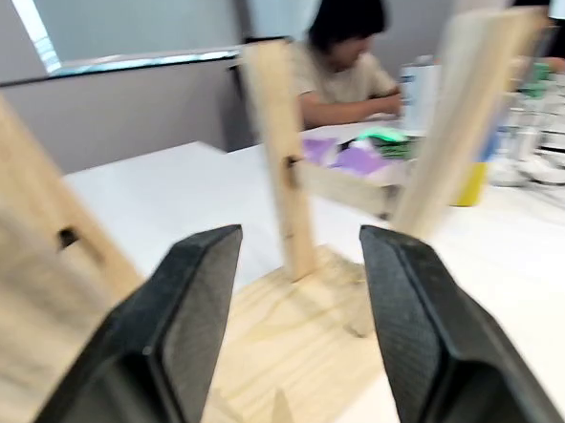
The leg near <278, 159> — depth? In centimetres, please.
23.7 centimetres

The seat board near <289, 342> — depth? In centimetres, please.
25.3 centimetres

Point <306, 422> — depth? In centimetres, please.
19.1 centimetres

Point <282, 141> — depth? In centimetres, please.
23.0 centimetres

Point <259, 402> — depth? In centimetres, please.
20.7 centimetres

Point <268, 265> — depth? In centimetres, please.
35.8 centimetres

